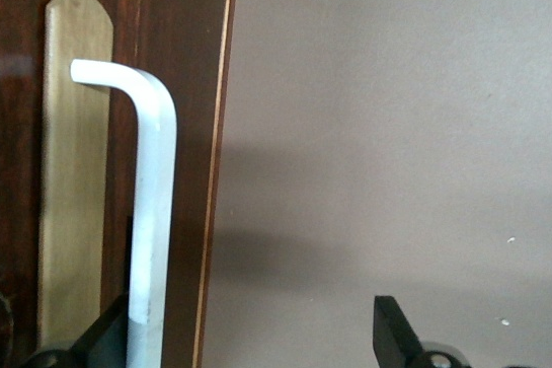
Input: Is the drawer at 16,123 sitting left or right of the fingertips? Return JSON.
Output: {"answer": "left"}
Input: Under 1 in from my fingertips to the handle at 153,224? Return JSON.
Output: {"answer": false}
